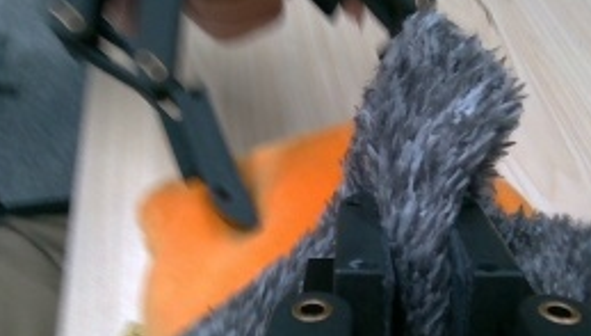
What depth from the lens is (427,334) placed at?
7.7cm

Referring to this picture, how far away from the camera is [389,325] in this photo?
0.244ft

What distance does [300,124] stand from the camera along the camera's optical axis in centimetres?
27.9

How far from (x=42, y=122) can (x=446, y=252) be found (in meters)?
1.293

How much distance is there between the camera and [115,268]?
0.744 ft

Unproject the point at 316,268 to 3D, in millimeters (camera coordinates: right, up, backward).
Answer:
(4, -17, -84)

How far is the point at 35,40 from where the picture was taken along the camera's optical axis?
1.404 metres

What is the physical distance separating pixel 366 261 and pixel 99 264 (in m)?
0.185

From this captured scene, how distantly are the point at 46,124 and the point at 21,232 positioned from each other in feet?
3.151

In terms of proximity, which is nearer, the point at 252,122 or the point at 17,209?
the point at 252,122

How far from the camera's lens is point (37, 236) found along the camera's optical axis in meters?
0.341

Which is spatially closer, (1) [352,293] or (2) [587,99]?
(1) [352,293]

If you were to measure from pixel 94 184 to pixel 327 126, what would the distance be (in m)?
0.122

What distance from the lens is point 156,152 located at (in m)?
0.269

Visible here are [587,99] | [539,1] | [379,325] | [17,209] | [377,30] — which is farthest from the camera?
[17,209]

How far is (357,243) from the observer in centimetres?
7.9

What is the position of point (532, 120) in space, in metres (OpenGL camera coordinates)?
(0.141, 0.029, -0.280)
